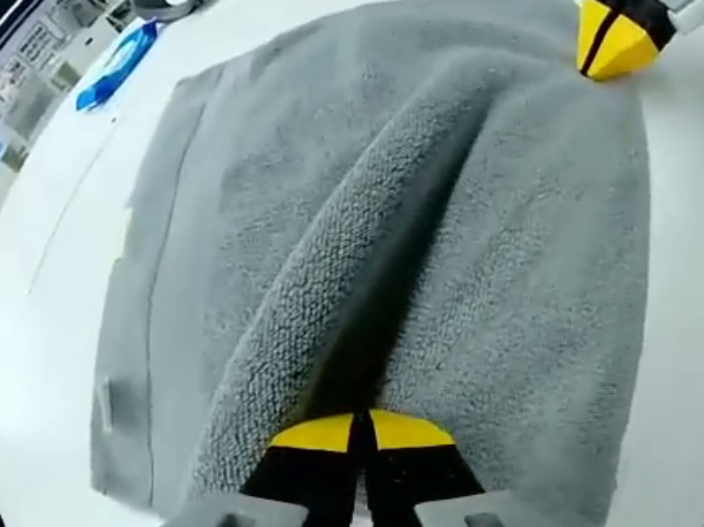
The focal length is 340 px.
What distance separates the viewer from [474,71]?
0.149 metres

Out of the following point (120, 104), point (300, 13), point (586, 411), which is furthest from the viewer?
point (120, 104)

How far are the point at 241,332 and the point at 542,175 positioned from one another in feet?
0.477

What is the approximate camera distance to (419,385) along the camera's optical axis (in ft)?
0.375

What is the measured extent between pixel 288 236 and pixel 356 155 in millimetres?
49

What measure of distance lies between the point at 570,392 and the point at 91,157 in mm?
473

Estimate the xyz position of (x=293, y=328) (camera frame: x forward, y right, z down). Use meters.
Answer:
(0.110, -0.019, 0.021)

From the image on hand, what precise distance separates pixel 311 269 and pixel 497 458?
0.304 ft

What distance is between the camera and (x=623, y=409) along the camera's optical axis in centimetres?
8.6

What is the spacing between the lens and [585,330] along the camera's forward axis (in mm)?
100

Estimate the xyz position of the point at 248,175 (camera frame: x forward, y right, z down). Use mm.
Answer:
(178, -57, -48)

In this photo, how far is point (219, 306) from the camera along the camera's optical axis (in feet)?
0.502

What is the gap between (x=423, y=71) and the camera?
0.164 metres

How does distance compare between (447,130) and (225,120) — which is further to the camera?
(225,120)

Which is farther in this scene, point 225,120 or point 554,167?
point 225,120

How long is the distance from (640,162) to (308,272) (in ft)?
0.519

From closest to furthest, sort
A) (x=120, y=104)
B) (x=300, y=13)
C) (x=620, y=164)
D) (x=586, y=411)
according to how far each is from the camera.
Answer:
(x=586, y=411), (x=620, y=164), (x=300, y=13), (x=120, y=104)

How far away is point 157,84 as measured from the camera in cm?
30.7

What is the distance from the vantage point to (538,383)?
0.100m

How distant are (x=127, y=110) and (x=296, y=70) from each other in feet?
0.861

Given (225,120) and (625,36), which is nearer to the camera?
(625,36)

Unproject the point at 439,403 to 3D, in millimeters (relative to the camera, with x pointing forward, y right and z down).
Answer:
(109, 30, 49)

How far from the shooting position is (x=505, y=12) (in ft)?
0.558
